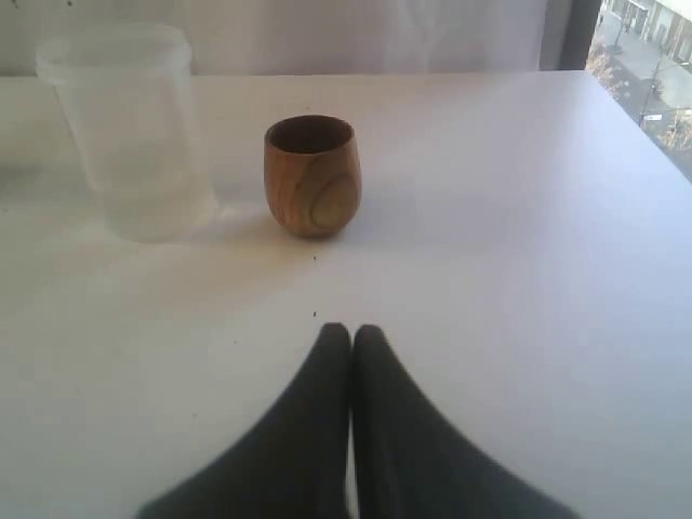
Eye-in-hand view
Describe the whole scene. A brown wooden cup stands on a pale tabletop, with a translucent, whitish plastic container to its left. Dark gripper fingers reach in from the bottom of the view. An outdoor area is partly visible at the top right.
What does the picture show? It shows a wooden cup and a translucent container on a pale table, with a dark gripper in the foreground.
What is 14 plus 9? 14 plus 9 is 23.
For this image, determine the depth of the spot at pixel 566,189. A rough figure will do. 52 cm
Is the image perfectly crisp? No, it looks a little soft and hazy.
